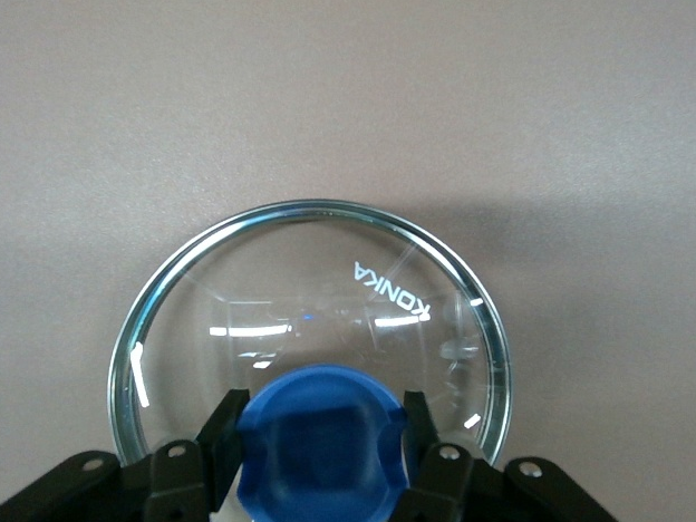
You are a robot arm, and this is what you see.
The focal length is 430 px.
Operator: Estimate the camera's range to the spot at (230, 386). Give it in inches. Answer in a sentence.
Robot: The distance between the lens and the spot at (230, 386) is 7.7 inches.
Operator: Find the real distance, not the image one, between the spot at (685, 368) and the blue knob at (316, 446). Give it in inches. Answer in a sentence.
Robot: In the real scene, the spot at (685, 368) and the blue knob at (316, 446) are separated by 7.7 inches, point to point.
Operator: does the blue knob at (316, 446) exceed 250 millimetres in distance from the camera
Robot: nope
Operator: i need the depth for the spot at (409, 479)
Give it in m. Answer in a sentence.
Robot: The range from the camera to the spot at (409, 479) is 0.131 metres.
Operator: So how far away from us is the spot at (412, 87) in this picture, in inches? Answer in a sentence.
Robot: The depth of the spot at (412, 87) is 7.7 inches.
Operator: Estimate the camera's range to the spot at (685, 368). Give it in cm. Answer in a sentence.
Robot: The spot at (685, 368) sits 21.5 centimetres from the camera.
